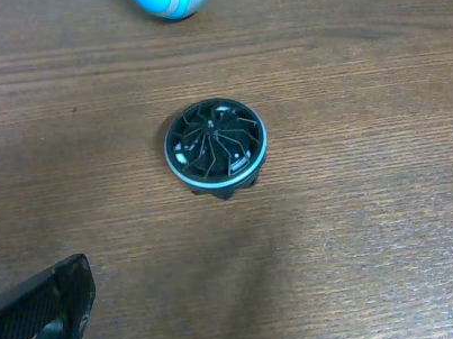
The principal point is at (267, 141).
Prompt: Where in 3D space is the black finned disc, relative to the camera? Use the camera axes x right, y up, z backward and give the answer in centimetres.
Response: -2.7, -0.2, -18.5

